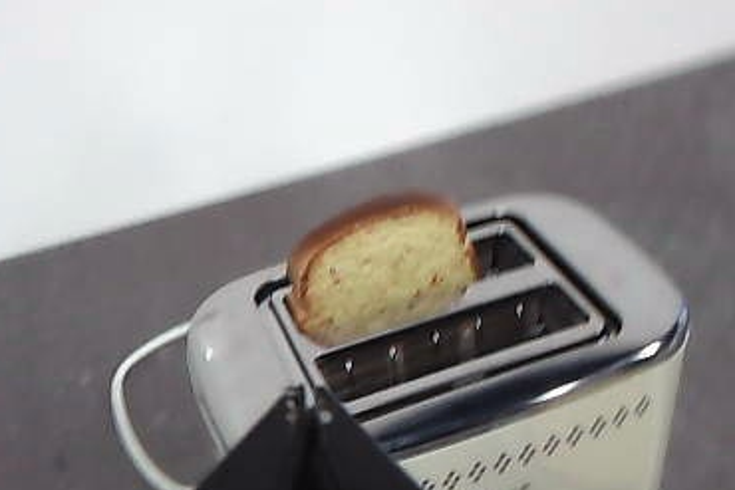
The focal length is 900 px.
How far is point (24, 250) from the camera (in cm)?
88.4
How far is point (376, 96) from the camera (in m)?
0.935
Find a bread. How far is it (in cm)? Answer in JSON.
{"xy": [392, 262], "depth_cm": 48.8}
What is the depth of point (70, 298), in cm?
81.8
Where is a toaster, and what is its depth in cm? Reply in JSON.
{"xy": [523, 403], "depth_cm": 42.2}
